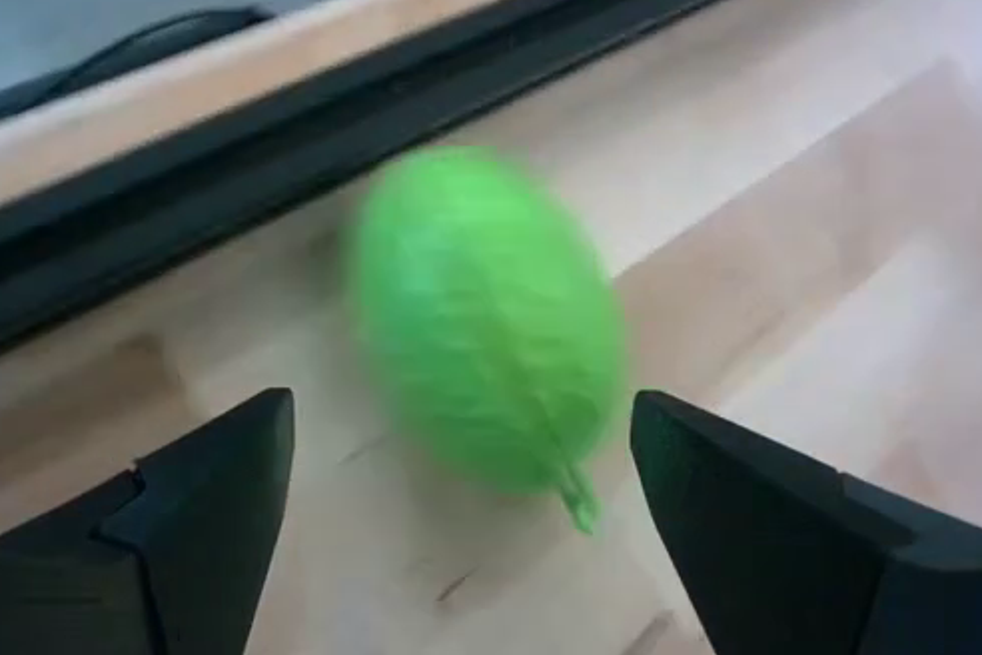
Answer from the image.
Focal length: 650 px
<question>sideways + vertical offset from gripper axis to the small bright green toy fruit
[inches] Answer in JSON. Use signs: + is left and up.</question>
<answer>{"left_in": -0.1, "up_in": 0.6}</answer>
